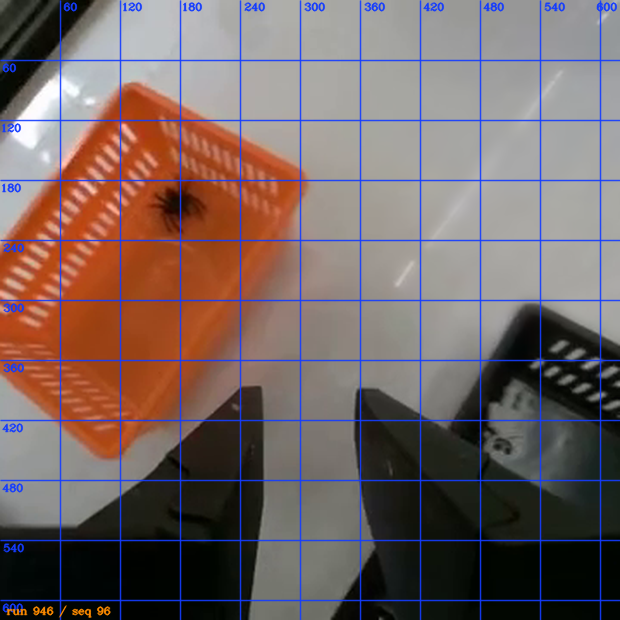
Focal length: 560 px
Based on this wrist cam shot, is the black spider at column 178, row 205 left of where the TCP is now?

yes

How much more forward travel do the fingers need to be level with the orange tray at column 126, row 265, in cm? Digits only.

20.9

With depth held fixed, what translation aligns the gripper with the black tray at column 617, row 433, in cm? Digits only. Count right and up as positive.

(+14.9, -7.9)

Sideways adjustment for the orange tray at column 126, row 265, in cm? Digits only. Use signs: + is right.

-8.6

